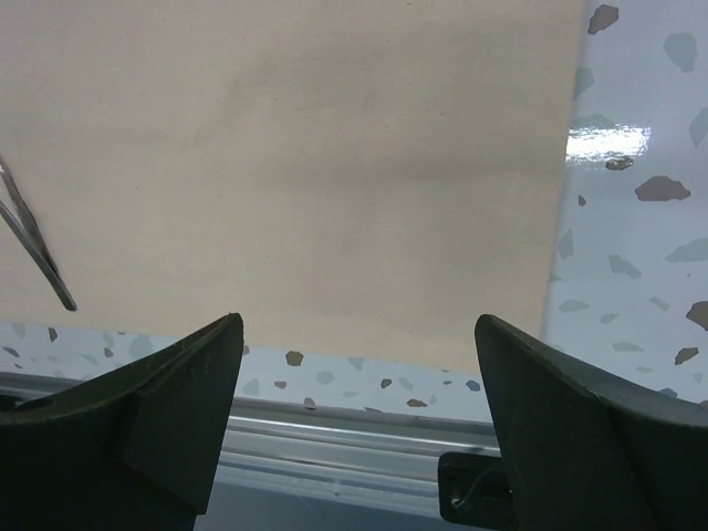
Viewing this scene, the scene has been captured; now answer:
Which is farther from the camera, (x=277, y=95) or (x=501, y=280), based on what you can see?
(x=501, y=280)

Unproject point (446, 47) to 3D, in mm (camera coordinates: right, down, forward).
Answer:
(34, -93, 178)

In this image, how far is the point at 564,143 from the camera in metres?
0.186

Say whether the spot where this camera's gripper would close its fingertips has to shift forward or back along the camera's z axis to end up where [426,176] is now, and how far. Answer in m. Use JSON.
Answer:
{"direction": "forward", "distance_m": 0.058}

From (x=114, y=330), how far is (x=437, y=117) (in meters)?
0.280

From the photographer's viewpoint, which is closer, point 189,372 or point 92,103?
point 189,372

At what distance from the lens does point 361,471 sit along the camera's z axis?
0.339 m

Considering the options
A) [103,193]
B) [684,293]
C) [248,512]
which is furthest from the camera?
[248,512]

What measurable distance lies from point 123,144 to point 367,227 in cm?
14.3

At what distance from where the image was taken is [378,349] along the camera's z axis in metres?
0.270

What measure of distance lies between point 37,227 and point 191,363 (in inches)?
10.11

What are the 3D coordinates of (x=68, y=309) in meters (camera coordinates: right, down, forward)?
(-0.221, 0.028, 0.323)

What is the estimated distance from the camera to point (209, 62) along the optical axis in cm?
20.3

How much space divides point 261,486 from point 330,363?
174 mm

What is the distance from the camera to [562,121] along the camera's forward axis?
182 mm

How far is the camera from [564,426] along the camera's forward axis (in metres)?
0.085

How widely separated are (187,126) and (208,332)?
0.143 m

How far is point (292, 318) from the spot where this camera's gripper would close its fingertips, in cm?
13.2

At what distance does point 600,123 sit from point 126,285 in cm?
29.4

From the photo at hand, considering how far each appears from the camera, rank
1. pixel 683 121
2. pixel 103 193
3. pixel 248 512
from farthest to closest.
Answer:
pixel 248 512
pixel 103 193
pixel 683 121

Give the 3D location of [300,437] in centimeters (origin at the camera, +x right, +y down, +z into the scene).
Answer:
(-4.9, 12.9, 33.8)

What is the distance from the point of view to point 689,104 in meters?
0.170

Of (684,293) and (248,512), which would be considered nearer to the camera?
(684,293)

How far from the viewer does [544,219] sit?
0.673 ft

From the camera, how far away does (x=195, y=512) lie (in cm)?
10.8

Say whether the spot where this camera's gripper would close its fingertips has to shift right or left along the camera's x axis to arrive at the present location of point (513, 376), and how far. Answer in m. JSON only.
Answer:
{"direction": "right", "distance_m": 0.041}

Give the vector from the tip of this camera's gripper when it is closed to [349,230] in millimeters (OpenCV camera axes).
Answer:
(-6, -40, 83)
